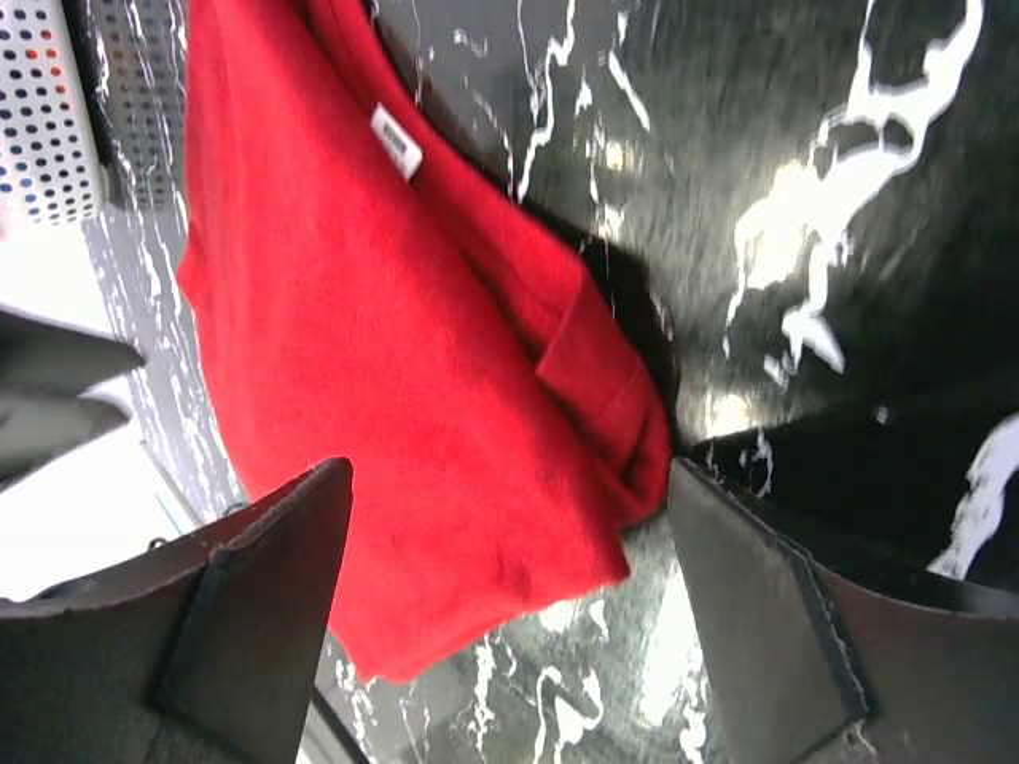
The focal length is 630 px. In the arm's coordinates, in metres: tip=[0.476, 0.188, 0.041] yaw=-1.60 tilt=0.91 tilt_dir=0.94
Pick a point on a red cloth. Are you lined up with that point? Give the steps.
Red cloth: at (394, 325)
Spot straight below the gripper: (525, 461)
Error right in the picture: about -0.051 m
Error up in the picture: about 0.024 m
Picture right, in the arm's axes = (cos(yaw), sin(yaw)) = (cos(-1.60), sin(-1.60)) = (-0.029, -1.000)
Picture up, in the arm's axes = (-sin(yaw), cos(yaw)) = (1.000, -0.029)
Move = error right * picture right + error up * picture up = -0.051 * (-0.029, -1.000) + 0.024 * (1.000, -0.029) = (0.025, 0.050) m
Target = tip + move = (0.476, 0.188) + (0.025, 0.050) = (0.501, 0.238) m
Length of the move = sqrt(0.025^2 + 0.050^2) = 0.056 m
Lined up (within 0.02 m)? 0.056 >= 0.02, so no
